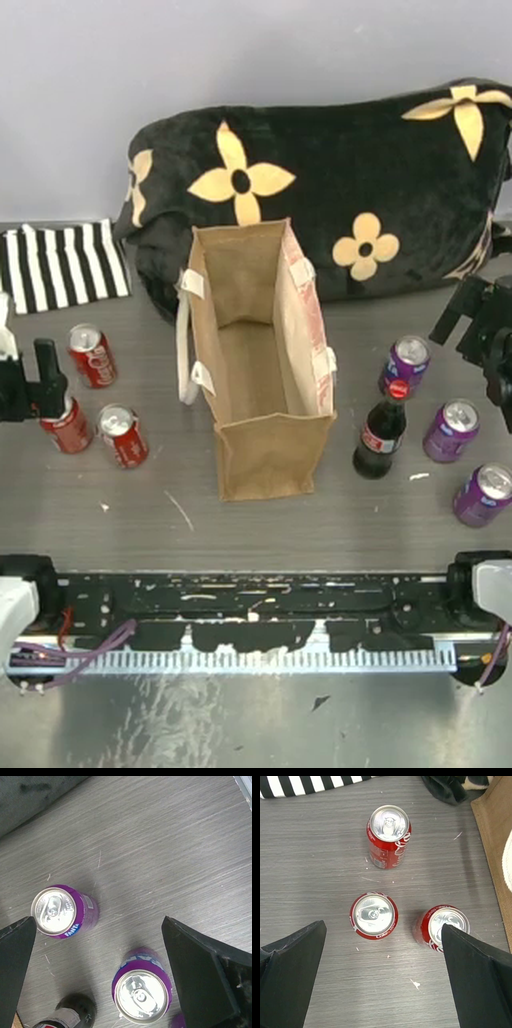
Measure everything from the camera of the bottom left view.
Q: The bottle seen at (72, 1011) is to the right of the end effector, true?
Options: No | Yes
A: No
